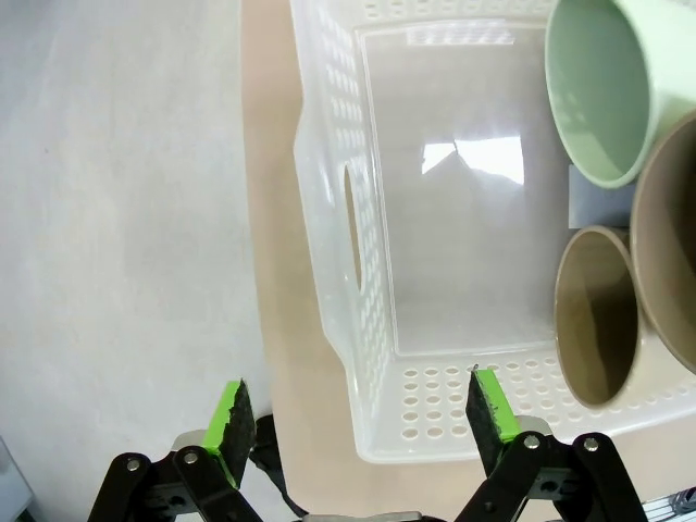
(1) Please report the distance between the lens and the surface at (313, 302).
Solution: 23.1 cm
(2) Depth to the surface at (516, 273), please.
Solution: 23.0 cm
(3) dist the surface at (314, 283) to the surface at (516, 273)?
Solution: 12.4 cm
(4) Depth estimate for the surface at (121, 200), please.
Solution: 106.5 cm
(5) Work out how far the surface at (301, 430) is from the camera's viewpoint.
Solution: 26.5 cm
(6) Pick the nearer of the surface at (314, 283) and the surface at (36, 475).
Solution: the surface at (314, 283)
